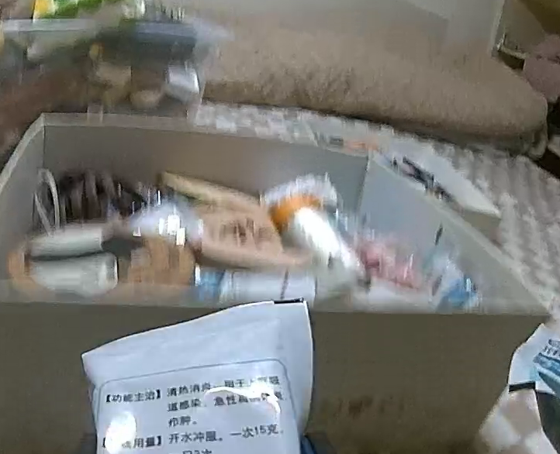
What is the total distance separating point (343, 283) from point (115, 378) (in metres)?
0.169

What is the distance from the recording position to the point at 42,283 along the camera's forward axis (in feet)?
0.633

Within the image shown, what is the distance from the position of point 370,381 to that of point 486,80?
4.557ft

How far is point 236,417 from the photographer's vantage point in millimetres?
101

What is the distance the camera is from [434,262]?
0.318 metres

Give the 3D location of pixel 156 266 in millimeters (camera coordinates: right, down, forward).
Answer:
(-57, 18, 216)

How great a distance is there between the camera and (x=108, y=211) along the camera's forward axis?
1.059ft

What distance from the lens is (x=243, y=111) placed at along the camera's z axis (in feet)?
3.298

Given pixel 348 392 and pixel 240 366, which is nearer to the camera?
pixel 240 366

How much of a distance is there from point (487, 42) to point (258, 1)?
89.7 centimetres

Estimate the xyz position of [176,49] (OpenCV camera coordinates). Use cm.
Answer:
(-11.2, -21.4, 52.6)

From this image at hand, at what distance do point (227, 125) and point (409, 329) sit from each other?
0.708 meters

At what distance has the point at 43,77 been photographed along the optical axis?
45.3 cm

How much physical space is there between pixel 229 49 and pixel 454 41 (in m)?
0.947

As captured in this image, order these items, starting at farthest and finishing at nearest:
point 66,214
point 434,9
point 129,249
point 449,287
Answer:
point 434,9 > point 66,214 > point 449,287 > point 129,249

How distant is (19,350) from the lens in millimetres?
155

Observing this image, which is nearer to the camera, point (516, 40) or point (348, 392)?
point (348, 392)

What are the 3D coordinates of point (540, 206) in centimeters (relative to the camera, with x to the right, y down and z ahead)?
(59.8, -7.4, 98.1)

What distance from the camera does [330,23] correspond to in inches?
54.99

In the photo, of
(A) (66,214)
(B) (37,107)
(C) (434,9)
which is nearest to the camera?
(A) (66,214)

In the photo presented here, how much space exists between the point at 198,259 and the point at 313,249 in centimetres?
8.8

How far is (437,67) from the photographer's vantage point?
51.11 inches

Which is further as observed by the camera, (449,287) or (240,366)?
(449,287)
